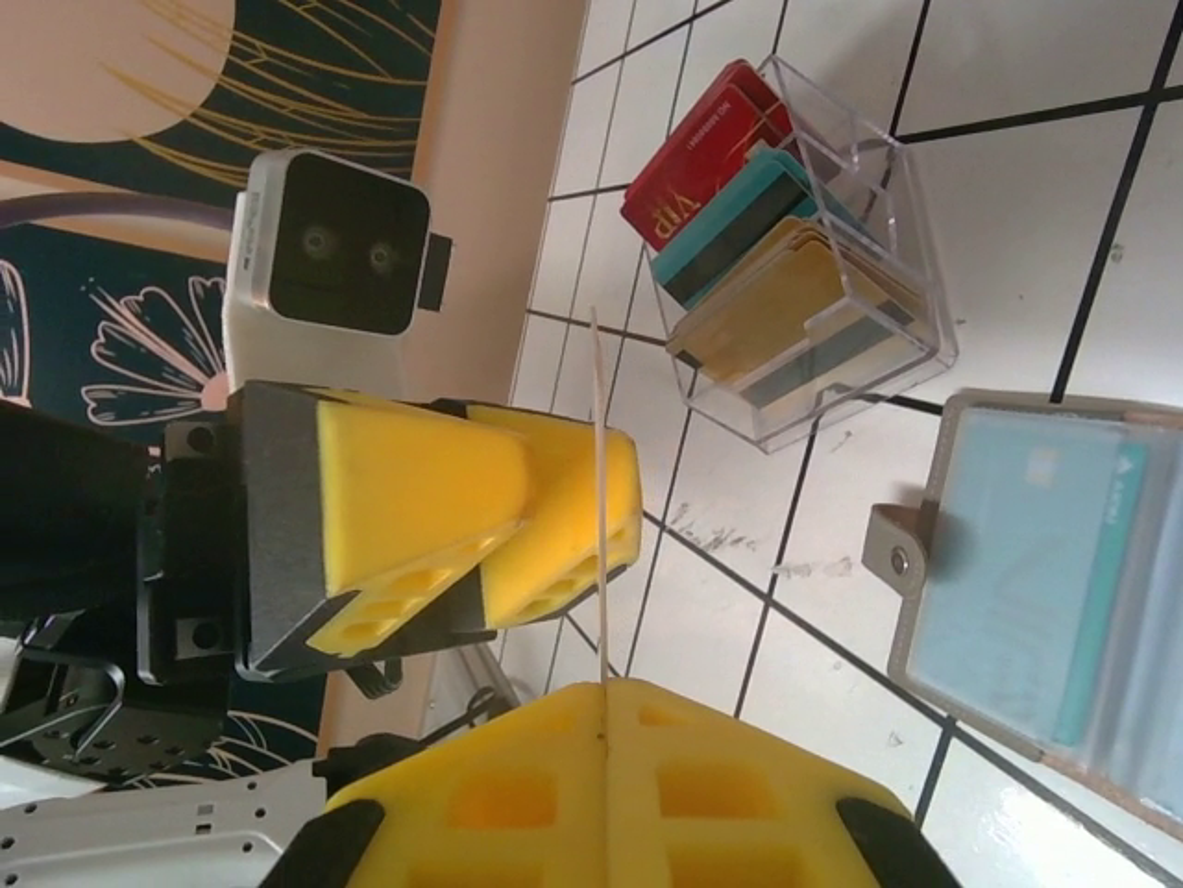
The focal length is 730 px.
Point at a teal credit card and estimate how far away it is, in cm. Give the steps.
Location: (1041, 489)
Edges: (989, 718), (1058, 417)
Apparent size = √((1058 - 989)² + (718 - 417)²) = 309 px
True size ≈ 9.3 cm
Distance from the camera = focal length · true size / apparent size = 730 · 9.3 / 309 = 22.0 cm
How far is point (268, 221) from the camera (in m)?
0.182
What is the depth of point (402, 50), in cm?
64.7
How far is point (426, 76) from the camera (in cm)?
65.9
